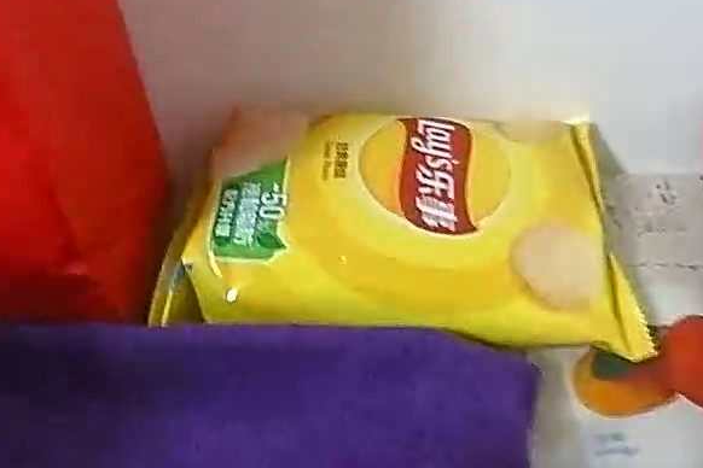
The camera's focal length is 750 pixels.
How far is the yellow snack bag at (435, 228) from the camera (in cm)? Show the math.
True size ≈ 16.0 cm
Opposite edges: (195, 210), (605, 241)
Size in the image = √((605 − 195)² + (241 − 210)²) = 411 px
Depth = focal length × true size / size in the image = 750 × 16.0 / 411 = 29.2 cm
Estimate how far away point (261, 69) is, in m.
0.315
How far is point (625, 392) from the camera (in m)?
0.270
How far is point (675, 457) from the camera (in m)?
0.248
